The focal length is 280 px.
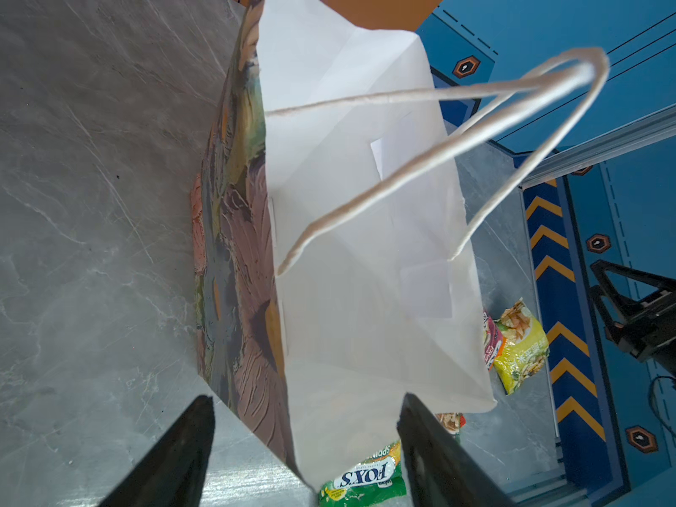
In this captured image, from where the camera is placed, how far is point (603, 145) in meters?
0.759

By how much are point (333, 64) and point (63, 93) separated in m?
0.332

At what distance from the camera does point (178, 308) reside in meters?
0.313

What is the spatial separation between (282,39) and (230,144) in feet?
0.189

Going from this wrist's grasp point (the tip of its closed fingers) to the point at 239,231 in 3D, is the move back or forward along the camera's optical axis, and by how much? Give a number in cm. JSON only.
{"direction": "forward", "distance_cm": 4.4}

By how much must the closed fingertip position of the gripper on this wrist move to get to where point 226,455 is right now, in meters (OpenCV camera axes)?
(-0.117, 0.165, 0.220)

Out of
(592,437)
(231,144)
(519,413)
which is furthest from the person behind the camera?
(592,437)

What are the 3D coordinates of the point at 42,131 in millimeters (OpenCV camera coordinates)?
(-315, -122, 268)

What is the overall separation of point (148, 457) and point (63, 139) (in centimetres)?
36.7

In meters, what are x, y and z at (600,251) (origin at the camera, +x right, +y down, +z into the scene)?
(0.626, -0.005, 0.758)

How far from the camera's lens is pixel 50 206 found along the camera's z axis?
0.262 meters

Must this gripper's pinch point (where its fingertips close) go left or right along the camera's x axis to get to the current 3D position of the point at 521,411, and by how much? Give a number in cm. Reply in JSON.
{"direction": "right", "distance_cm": 39.2}

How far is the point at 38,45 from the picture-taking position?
278mm

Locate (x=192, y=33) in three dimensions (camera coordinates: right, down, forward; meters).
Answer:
(-0.210, -0.295, 0.382)

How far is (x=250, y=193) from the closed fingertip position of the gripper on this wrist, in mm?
83

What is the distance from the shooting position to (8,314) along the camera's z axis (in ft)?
0.764

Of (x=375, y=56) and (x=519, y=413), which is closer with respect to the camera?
(x=375, y=56)

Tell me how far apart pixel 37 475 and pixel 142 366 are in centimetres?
10.8

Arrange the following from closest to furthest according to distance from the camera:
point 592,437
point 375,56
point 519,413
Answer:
point 375,56 → point 519,413 → point 592,437

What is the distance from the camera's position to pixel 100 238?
0.925 feet

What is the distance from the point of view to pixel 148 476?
0.061 m

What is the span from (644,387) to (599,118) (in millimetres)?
552

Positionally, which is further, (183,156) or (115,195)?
(183,156)

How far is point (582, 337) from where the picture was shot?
29.96 inches

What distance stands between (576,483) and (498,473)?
12.44 inches

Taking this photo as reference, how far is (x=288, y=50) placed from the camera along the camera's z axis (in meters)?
0.150

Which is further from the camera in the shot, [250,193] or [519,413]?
[519,413]
